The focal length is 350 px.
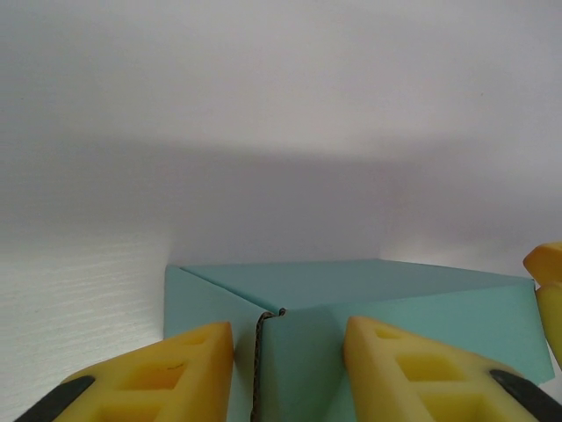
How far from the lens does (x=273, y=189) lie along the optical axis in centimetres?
20.6

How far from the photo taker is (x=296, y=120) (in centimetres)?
21.6

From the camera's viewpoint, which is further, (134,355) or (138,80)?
(138,80)

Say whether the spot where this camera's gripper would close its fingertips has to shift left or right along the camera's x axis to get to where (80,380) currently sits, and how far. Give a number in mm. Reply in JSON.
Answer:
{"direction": "left", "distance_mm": 39}

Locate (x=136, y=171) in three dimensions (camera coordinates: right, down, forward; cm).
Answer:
(-6.9, -1.9, 16.6)

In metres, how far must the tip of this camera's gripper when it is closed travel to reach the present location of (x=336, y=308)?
0.017

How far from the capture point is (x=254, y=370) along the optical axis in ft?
0.287

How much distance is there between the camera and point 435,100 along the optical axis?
293 mm

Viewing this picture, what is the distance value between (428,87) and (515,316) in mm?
202

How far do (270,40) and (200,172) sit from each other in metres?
0.094

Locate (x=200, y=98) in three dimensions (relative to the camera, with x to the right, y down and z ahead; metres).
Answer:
(-0.042, -0.060, 0.184)

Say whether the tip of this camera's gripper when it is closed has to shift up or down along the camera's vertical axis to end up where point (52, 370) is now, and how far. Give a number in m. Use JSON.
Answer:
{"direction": "down", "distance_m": 0.034}

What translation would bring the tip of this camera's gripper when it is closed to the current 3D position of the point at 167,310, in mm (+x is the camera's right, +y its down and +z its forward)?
(-54, 12, 69)

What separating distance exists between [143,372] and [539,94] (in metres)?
0.496

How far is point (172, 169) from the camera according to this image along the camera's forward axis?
0.574 ft

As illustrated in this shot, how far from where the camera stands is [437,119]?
29.3cm

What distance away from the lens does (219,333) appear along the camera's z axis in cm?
8.2

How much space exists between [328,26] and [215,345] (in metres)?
0.224

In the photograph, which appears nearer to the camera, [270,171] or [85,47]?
[85,47]

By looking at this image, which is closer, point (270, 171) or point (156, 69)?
point (156, 69)

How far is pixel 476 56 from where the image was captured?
329 mm

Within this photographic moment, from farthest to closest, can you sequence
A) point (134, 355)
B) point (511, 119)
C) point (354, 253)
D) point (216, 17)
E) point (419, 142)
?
point (511, 119) > point (419, 142) > point (354, 253) > point (216, 17) > point (134, 355)

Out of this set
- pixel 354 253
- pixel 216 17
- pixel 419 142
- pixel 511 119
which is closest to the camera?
pixel 216 17

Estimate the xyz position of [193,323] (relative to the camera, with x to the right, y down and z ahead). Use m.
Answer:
(-0.033, 0.043, 0.132)

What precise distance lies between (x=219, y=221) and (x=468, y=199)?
0.243 meters

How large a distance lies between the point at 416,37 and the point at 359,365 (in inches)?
11.27

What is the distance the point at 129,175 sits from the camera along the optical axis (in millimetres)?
164
